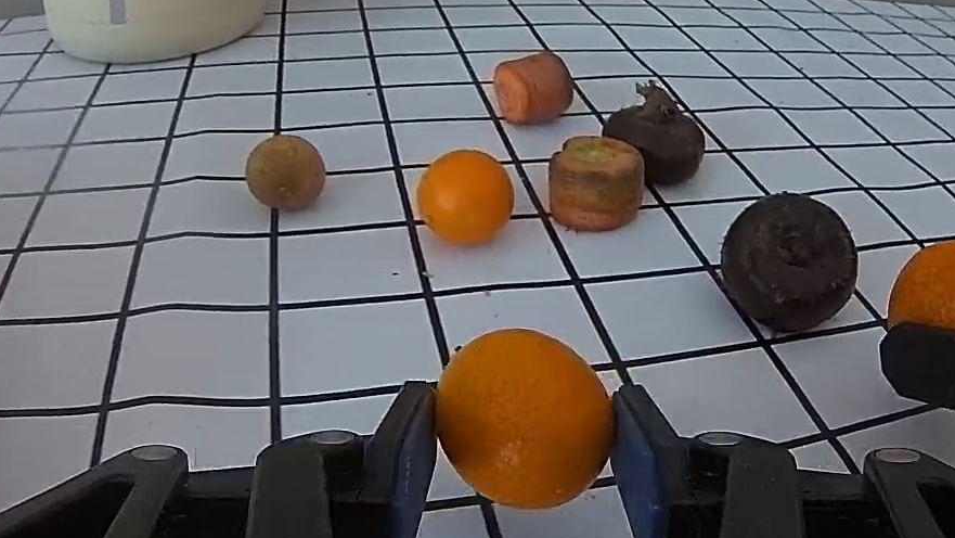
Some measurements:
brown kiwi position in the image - (285,170)
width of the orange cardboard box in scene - Orange cardboard box not found
